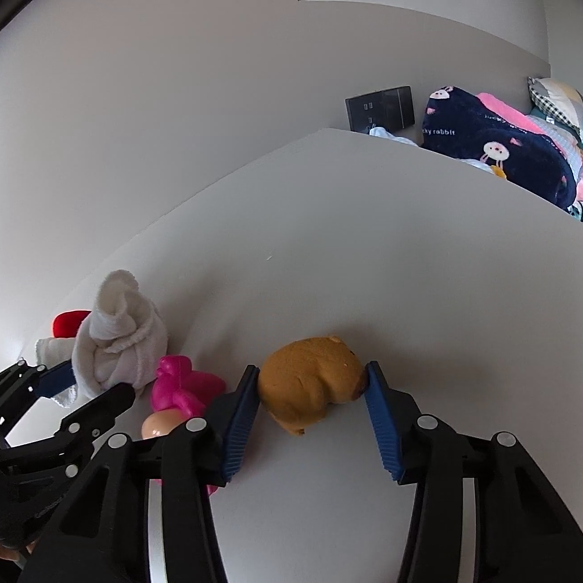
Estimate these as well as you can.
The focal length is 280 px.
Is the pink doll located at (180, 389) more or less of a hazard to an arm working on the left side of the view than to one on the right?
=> more
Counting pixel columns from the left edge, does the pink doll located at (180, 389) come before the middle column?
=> yes
